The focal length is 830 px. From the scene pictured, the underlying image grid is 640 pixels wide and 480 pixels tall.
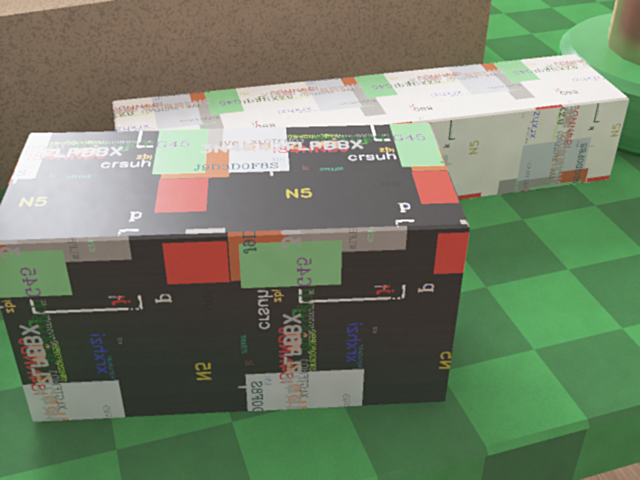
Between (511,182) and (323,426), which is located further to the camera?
(511,182)

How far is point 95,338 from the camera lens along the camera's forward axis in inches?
9.20

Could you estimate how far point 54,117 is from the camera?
1.148ft

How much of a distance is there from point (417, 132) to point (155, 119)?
0.378 feet

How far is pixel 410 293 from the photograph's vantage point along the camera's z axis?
23.3cm

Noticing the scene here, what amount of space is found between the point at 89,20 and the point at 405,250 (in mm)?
184

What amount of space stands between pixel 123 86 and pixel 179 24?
0.036 metres

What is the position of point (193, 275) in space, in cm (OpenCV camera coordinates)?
(-3.4, 1.0, 22.3)

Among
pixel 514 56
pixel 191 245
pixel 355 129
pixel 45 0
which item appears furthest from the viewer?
pixel 45 0

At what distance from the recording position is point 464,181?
0.348m

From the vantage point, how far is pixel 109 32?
34.0cm

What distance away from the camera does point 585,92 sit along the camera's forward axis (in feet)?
1.140

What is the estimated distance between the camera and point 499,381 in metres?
0.268

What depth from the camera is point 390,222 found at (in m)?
0.221

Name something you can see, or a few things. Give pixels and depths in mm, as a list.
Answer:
- box (231, 269): 223 mm

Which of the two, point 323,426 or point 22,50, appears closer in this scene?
point 323,426

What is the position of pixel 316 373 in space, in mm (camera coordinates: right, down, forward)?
(-1, 40, 248)

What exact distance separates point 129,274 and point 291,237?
1.76 inches
